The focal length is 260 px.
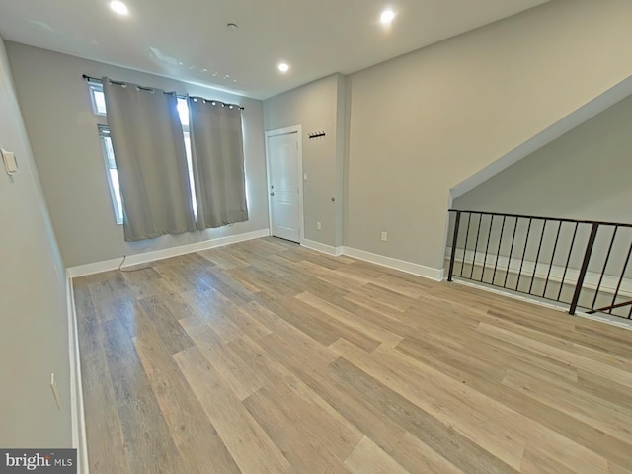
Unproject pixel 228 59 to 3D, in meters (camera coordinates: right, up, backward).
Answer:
(-1.08, 2.20, -3.18)

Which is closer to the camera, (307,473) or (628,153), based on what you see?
(307,473)

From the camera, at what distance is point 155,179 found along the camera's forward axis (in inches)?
150

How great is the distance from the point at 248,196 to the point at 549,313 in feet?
15.5

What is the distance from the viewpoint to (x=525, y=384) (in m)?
1.71

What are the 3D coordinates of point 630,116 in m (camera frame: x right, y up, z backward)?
(3.56, 1.37, -2.91)

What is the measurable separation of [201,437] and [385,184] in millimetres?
3321

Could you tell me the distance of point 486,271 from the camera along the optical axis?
4293 millimetres

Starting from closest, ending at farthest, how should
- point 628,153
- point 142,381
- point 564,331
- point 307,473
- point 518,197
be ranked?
1. point 307,473
2. point 142,381
3. point 564,331
4. point 628,153
5. point 518,197

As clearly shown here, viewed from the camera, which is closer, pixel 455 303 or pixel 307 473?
pixel 307 473

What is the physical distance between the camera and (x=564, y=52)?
220 cm

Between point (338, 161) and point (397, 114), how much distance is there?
1050 mm

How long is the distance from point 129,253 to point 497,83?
510 centimetres

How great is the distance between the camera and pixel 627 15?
193 centimetres

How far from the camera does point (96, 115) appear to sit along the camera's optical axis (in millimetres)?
3359

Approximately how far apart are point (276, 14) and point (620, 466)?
12.3 feet

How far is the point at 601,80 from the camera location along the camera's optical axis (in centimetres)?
208

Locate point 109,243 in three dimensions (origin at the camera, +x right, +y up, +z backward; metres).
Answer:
(-2.94, -0.09, -3.65)

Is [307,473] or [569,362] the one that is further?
[569,362]

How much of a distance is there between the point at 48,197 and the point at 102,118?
3.94ft

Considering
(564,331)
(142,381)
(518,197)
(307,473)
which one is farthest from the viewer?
(518,197)

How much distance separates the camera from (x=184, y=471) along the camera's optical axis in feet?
4.04

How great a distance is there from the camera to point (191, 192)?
4.23 m
